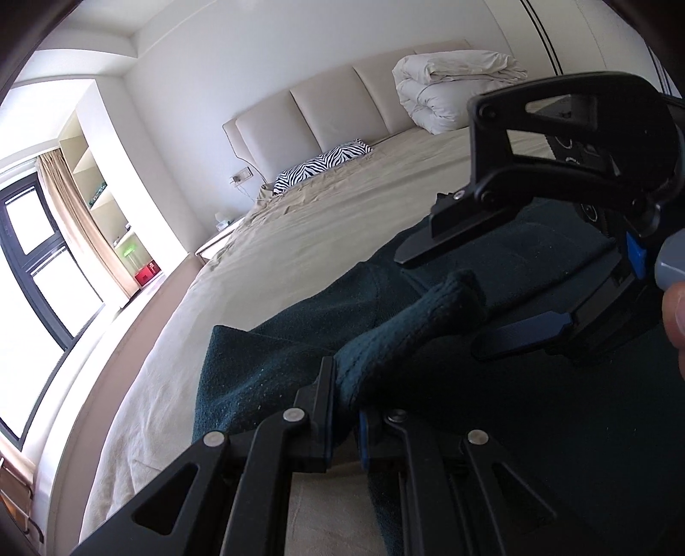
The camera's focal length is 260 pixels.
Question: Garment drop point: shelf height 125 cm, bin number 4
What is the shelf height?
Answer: 125 cm

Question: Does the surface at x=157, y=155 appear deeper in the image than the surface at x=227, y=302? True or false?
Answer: True.

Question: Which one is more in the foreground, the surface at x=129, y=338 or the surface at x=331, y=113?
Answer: The surface at x=129, y=338.

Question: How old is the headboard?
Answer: Can't tell from the photo

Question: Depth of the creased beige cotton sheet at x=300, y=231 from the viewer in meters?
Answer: 0.495 m.

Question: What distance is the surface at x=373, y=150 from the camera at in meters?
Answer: 1.128 m.

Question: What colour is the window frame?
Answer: Dark grey or black

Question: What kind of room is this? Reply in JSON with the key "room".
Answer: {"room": "bedroom"}

